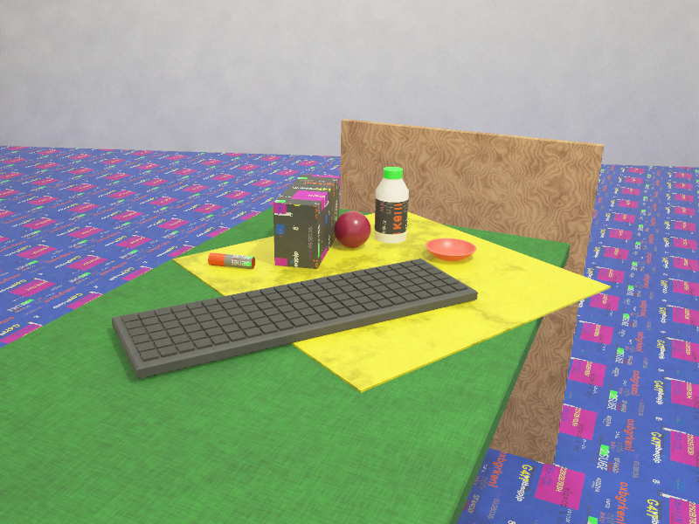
<question>Let me know the depth of the battery at (x=231, y=260). (Unit: meters) No need to be exact.</question>
<answer>approx. 0.97 m</answer>
<question>Please tell me whether the bowl at (x=450, y=249) or the keyboard at (x=282, y=315) is farther from the camera.</question>
<answer>the bowl</answer>
<question>Find out if the bottle at (x=391, y=207) is farther than 0.5 m from the camera</question>
<answer>yes</answer>
<question>At what distance from the camera does the spot at (x=299, y=480) appear? (Unit: meters) No need to be exact.</question>
<answer>approx. 0.56 m</answer>
<question>how far past the spot at (x=155, y=423) is the spot at (x=466, y=224), depth-wise
(Unit: meters) No need to be exact.</question>
<answer>approx. 0.83 m</answer>
<question>What depth does the camera see the spot at (x=194, y=304) at? (Unit: meters) No need to be exact.</question>
<answer>approx. 0.82 m</answer>
<question>Work out how far the spot at (x=334, y=180) is from the camera's viewpoint. (Unit: meters) No need to be exact.</question>
<answer>approx. 1.07 m</answer>
